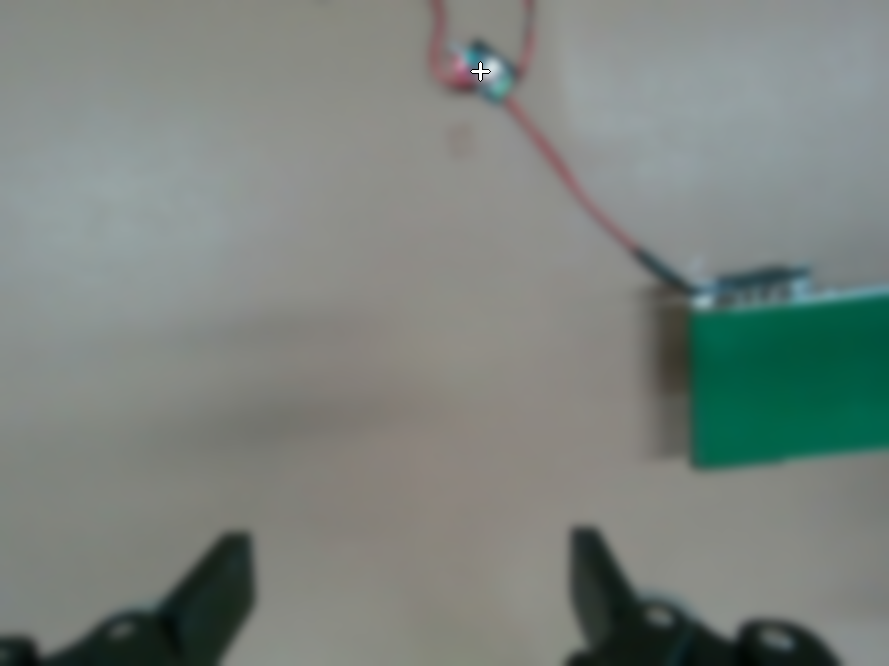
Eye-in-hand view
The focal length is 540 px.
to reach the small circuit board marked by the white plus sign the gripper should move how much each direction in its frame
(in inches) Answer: 1.5 inches to the right / 10.8 inches up / 13.6 inches forward
